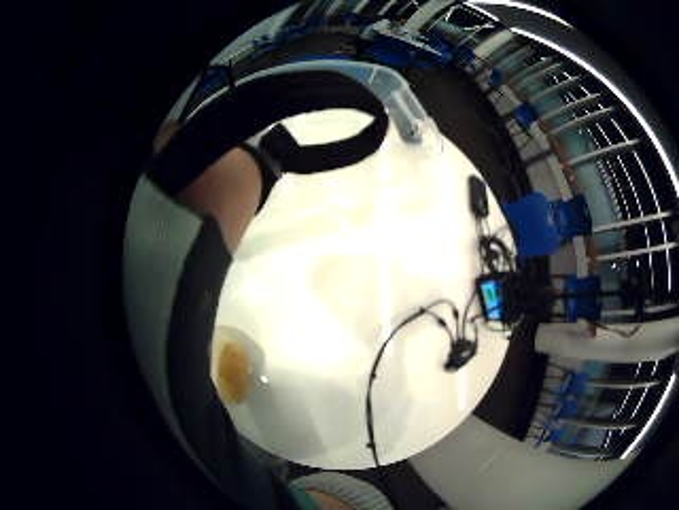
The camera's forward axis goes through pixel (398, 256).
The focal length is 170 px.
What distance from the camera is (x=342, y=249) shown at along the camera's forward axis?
32.2 cm

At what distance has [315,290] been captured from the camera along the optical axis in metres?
0.295

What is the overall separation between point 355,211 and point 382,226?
0.065 meters

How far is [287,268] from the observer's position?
281 mm

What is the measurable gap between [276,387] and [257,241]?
30.4cm

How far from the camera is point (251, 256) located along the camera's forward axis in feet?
0.841

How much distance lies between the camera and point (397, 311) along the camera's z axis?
1.124 ft

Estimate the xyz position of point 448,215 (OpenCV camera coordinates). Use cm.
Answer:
(12.8, -10.4, 42.0)

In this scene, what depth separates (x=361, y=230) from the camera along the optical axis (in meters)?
0.339

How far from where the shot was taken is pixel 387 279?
1.130ft

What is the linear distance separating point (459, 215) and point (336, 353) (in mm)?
433

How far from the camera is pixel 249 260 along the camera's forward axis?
0.254 m

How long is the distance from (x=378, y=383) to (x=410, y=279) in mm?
240

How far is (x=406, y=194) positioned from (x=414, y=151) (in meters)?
0.144

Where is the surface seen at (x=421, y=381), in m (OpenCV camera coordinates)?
(0.054, 0.292, 0.338)

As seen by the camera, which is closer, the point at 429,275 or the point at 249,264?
the point at 249,264

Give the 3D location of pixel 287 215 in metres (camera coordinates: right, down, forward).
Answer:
(-0.217, -0.081, 0.291)

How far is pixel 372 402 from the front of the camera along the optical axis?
0.294m

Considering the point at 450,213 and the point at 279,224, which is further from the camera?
the point at 450,213

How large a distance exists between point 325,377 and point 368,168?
455mm

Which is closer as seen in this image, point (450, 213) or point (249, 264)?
point (249, 264)
